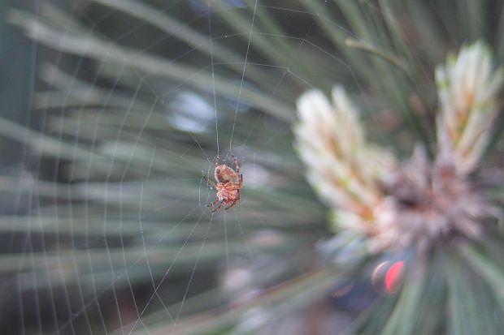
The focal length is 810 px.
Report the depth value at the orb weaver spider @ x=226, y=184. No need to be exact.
about 0.18 m
